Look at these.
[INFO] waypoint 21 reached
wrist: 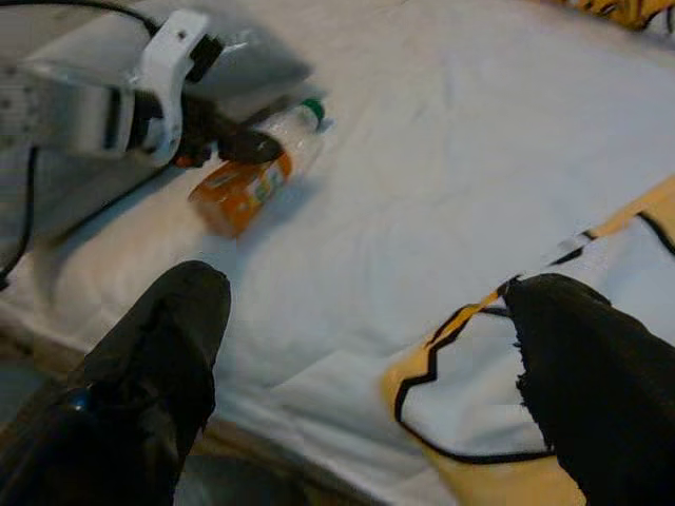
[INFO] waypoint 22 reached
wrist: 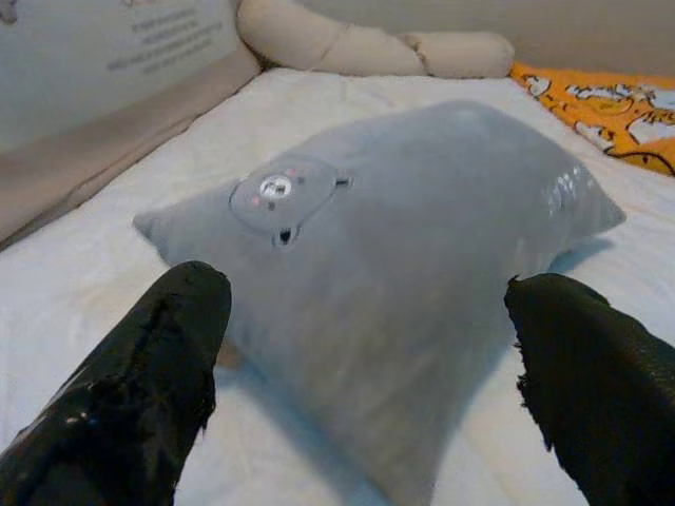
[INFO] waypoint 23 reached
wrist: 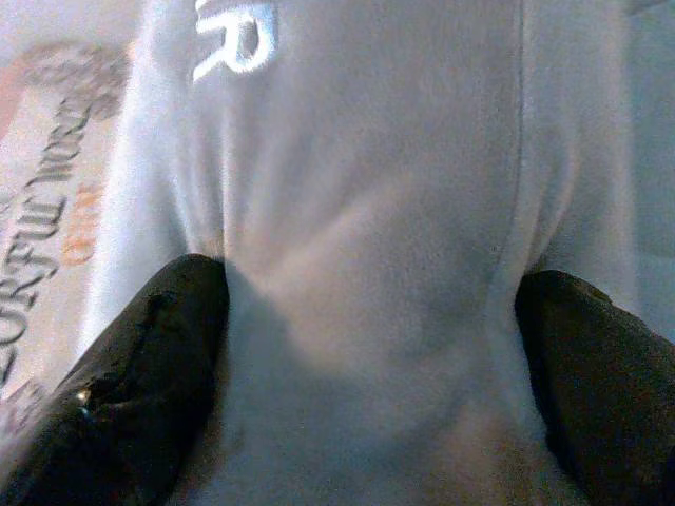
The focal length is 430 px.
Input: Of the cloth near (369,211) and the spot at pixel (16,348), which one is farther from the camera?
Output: I'd go with the spot at pixel (16,348).
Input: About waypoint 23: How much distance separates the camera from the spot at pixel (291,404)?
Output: Approximately 3.1 in.
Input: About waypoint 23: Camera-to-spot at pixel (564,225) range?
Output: The spot at pixel (564,225) sits about 3.4 in away.
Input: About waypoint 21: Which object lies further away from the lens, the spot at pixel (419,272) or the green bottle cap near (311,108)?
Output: The green bottle cap near (311,108) lies farther out.
